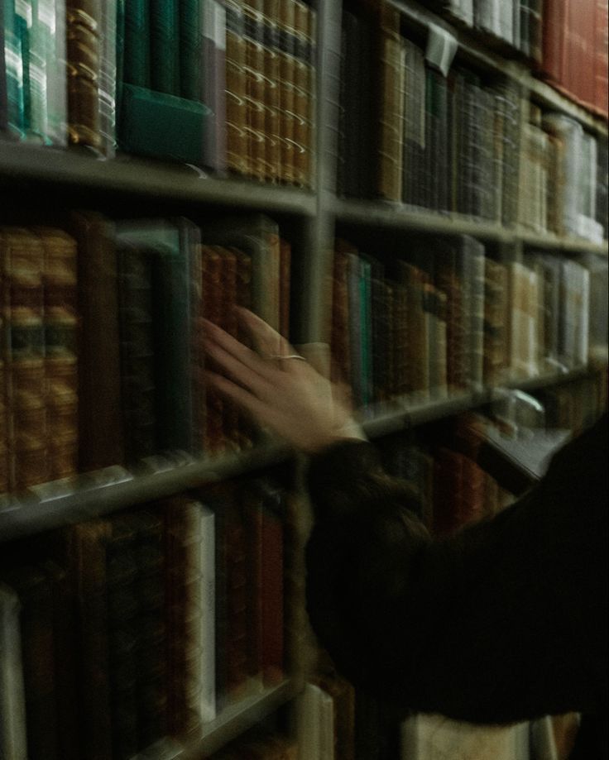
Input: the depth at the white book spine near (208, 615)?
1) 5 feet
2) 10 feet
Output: 1
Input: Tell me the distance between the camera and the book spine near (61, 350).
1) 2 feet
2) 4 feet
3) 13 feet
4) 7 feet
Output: 2
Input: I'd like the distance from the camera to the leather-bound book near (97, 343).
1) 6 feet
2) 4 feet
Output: 2
